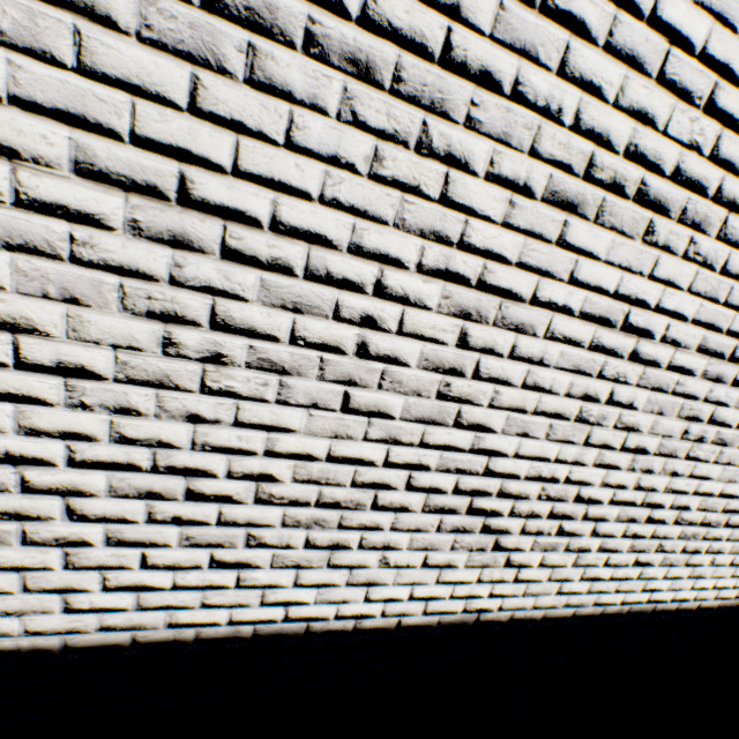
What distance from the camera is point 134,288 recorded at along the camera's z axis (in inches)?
43.9

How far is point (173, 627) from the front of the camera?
1.65m

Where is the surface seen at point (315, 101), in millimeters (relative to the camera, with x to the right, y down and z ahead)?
(-153, -766, 1054)

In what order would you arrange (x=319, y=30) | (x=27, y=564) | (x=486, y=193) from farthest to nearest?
(x=27, y=564), (x=486, y=193), (x=319, y=30)

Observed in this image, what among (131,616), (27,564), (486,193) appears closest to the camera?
(486,193)

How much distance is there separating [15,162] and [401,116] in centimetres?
105

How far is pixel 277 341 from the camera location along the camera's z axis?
4.21ft

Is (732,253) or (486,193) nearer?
(486,193)

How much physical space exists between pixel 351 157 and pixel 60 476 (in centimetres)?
144

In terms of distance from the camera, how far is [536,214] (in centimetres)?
134

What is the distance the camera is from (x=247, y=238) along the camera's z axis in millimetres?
1142

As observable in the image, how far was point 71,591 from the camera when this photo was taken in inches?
57.1

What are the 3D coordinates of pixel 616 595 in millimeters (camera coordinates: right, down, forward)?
(1663, 1523, 2492)

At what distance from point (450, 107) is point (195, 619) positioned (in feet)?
7.39

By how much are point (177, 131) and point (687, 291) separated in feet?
6.81

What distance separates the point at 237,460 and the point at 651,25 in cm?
206

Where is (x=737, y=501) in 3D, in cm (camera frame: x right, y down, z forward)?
(242, 87, 243)

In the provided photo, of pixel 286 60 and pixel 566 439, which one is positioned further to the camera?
pixel 566 439

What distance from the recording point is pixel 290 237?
1171mm

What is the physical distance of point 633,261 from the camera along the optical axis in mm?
1525

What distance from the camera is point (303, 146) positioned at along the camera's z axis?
3.57 ft

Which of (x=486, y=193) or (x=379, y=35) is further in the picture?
(x=486, y=193)

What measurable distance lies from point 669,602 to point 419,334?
3027 millimetres
